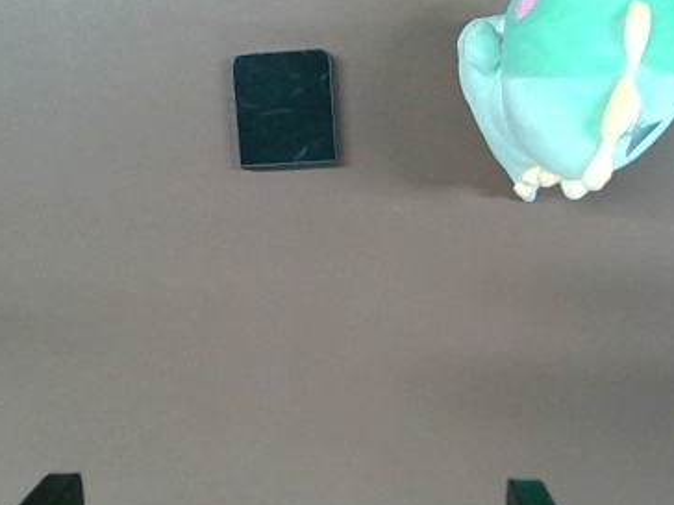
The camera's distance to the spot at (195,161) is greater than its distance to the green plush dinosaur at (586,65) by 19.6 cm.
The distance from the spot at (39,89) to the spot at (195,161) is 12.8 cm.
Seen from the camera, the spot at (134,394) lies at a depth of 58.9 cm.
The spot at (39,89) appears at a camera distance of 53.8 cm.
